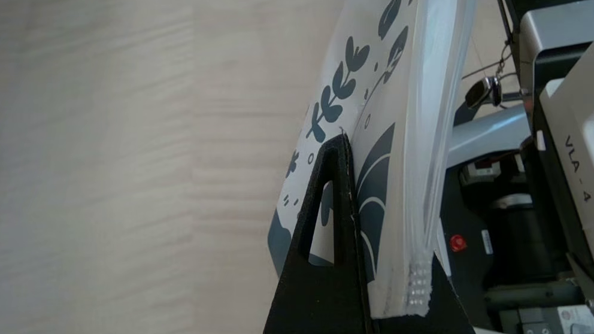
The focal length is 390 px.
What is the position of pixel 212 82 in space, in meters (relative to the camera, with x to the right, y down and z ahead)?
(-0.054, -0.054, 0.252)

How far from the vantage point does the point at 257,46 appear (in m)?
0.26

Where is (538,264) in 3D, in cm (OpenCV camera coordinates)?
(43.3, 17.6, 67.8)

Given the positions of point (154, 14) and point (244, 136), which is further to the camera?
point (154, 14)

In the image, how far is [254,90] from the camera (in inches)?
9.64

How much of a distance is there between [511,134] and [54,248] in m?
0.74

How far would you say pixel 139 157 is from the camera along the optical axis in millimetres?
242

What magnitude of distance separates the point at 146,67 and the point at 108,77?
2.7cm

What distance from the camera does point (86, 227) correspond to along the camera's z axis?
0.758 feet

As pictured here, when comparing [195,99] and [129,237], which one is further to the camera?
[195,99]

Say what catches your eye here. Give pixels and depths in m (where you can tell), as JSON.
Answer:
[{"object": "bag", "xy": [375, 138]}, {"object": "tabletop", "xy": [82, 151], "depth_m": 0.251}]

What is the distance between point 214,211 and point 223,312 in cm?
5.4

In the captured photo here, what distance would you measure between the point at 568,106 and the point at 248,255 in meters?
0.32

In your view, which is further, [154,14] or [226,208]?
[154,14]

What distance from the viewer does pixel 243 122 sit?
9.38 inches

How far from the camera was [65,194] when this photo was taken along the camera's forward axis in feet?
0.79

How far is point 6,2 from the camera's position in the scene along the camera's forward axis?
313 mm

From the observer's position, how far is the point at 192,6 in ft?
0.92
